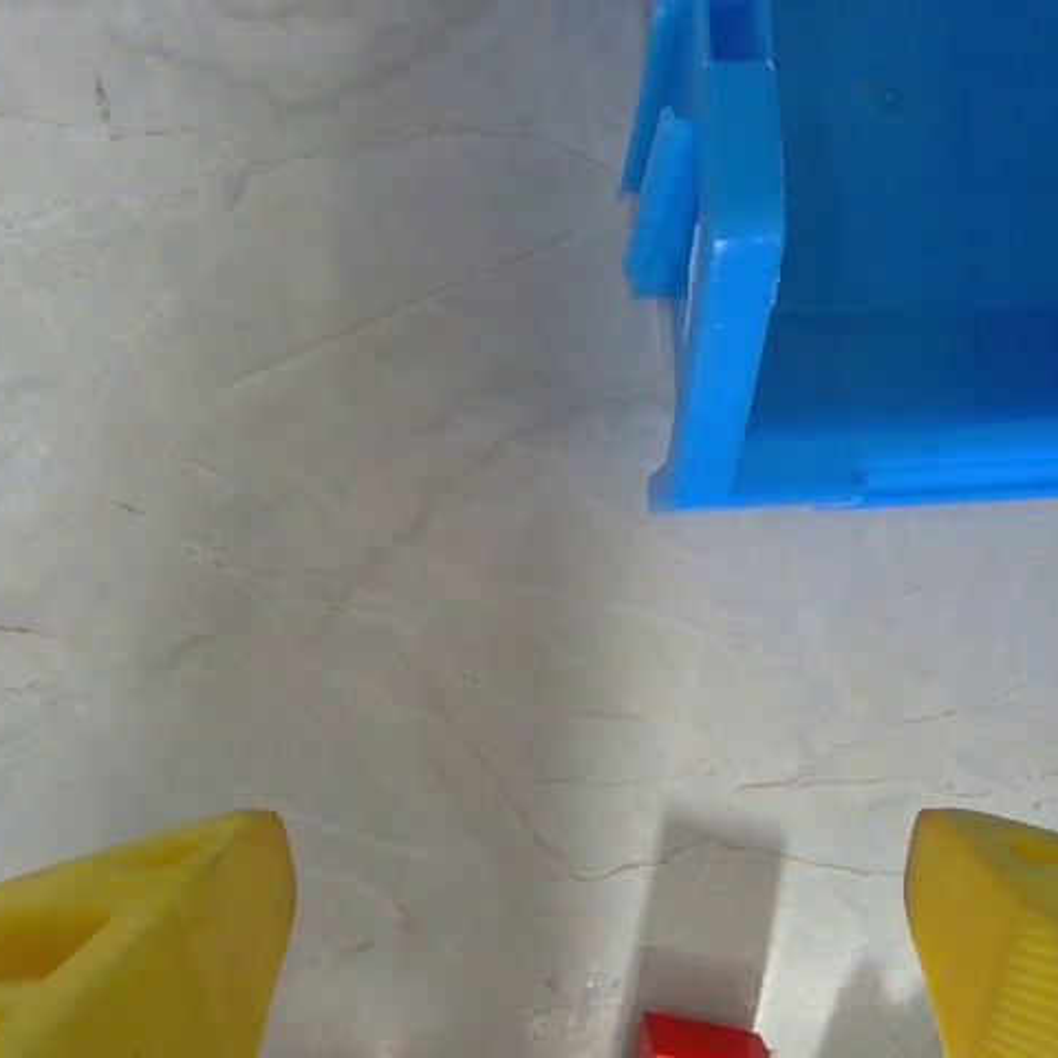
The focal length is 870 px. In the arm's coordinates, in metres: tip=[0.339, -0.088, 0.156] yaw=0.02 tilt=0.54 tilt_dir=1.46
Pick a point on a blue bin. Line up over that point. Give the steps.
Blue bin: at (935, 450)
Spot straight below the gripper: (553, 707)
Error right in the image ≈ 0.078 m
Error up in the image ≈ 0.058 m
Image right, in the arm's axes = (cos(yaw), sin(yaw)) = (cos(0.02), sin(0.02)) = (1.000, 0.020)
Image up, in the arm's axes = (-sin(yaw), cos(yaw)) = (-0.020, 1.000)
Move = error right × image right + error up × image up = 0.078 × (1.000, 0.020) + 0.058 × (-0.020, 1.000) = (0.077, 0.060) m
Goal = tip + move = (0.339, -0.088) + (0.077, 0.060) = (0.416, -0.028) m
Distance to move = √(0.077² + 0.060²) = 0.098 m
Lined up before moving (within 0.02 m)? 0.098 ≥ 0.02, so no
